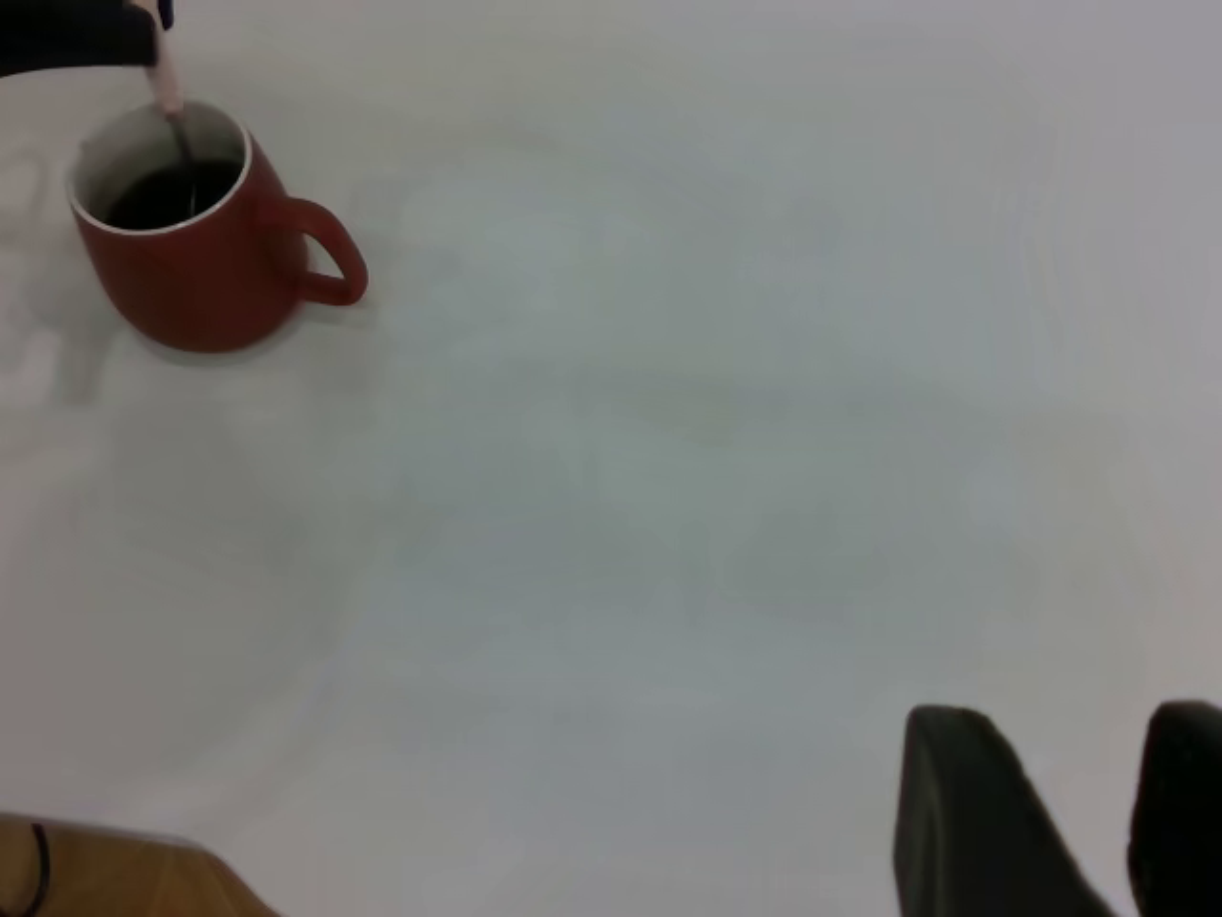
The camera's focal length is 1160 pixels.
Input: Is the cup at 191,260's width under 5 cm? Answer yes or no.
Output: No.
